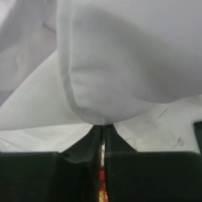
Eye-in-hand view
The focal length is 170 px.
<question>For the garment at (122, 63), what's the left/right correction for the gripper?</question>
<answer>0.015 meters to the right</answer>
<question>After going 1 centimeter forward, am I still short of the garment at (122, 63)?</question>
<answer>yes</answer>
